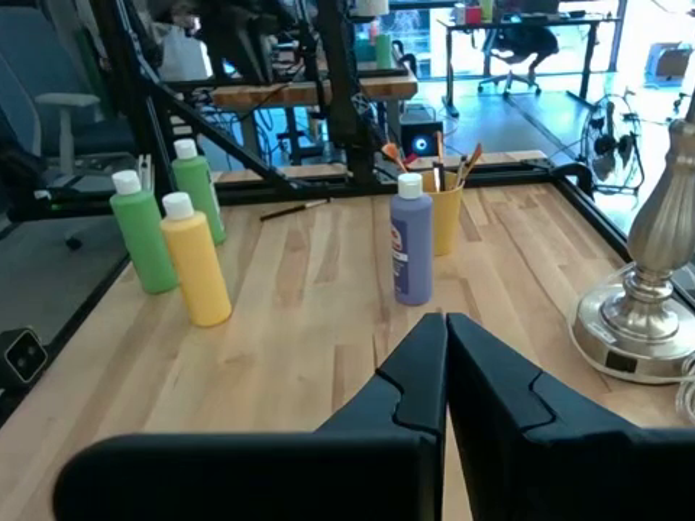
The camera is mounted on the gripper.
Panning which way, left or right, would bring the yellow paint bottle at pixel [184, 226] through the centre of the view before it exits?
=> Left.
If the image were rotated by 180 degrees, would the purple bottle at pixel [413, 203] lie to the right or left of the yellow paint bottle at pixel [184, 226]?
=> Left.
